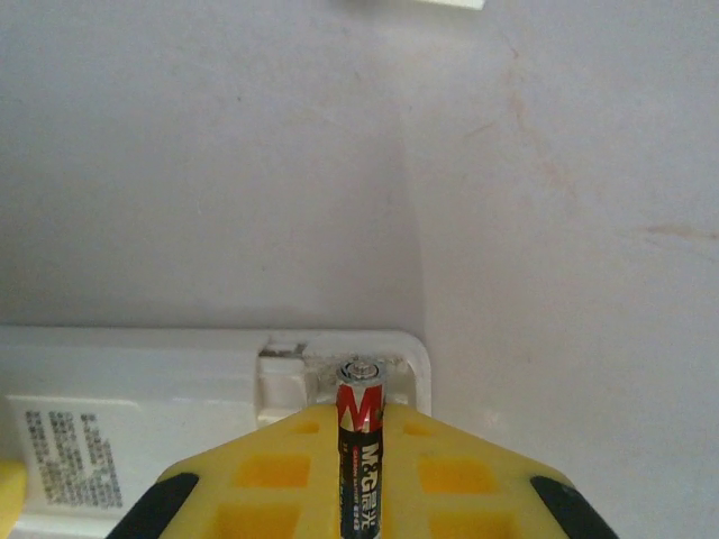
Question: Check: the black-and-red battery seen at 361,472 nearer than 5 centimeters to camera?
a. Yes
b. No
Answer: b

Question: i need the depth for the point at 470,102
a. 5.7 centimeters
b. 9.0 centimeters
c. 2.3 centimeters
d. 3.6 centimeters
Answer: b

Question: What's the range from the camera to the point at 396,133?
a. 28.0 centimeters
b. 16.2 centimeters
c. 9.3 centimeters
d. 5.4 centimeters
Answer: c

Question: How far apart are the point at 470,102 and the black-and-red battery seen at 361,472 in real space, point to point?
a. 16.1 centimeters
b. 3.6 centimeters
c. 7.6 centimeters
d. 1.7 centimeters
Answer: c

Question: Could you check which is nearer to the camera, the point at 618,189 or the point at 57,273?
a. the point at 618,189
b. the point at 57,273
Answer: a

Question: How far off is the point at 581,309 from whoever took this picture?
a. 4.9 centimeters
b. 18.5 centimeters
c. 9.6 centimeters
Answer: c

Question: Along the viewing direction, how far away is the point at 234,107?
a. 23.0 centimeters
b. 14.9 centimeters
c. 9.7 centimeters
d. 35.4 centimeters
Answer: c

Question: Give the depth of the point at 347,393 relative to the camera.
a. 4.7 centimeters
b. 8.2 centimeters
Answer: b

